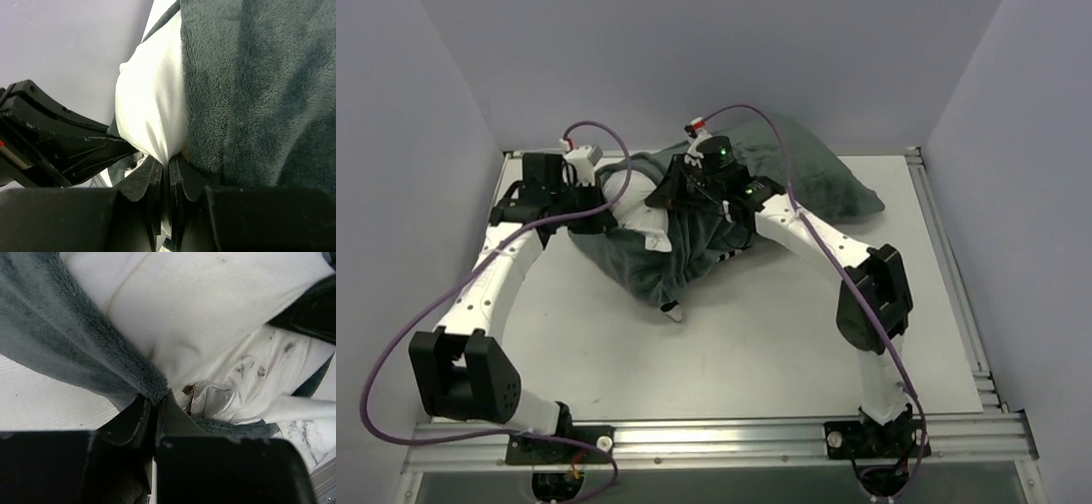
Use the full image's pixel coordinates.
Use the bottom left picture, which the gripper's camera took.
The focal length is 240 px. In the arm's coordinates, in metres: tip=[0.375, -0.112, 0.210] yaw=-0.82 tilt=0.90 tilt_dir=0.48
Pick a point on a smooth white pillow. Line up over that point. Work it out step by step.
Smooth white pillow: at (217, 293)
Going straight down, the gripper lands at: (121, 369)
Offset right in the picture ≈ 0.019 m
Offset up in the picture ≈ 0.053 m
Picture right, in the arm's axes = (cos(yaw), sin(yaw)) = (cos(-0.82), sin(-0.82)) = (0.682, -0.731)
Picture up, in the arm's axes = (-sin(yaw), cos(yaw)) = (0.731, 0.682)
Move = offset right × picture right + offset up × picture up = 0.019 × (0.682, -0.731) + 0.053 × (0.731, 0.682) = (0.052, 0.022) m
Goal = tip + move = (0.375, -0.112) + (0.052, 0.022) = (0.427, -0.090) m
Length of the move = √(0.052² + 0.022²) = 0.056 m
Lined up before the move (within 0.02 m)? 0.056 ≥ 0.02, so no
